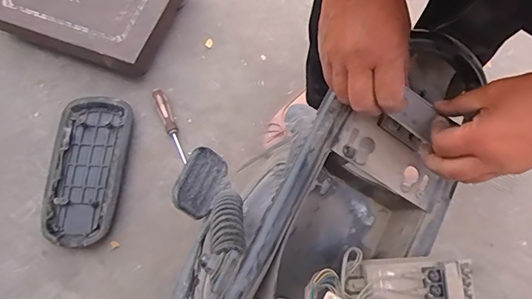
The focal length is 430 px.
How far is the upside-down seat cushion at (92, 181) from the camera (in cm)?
90.5
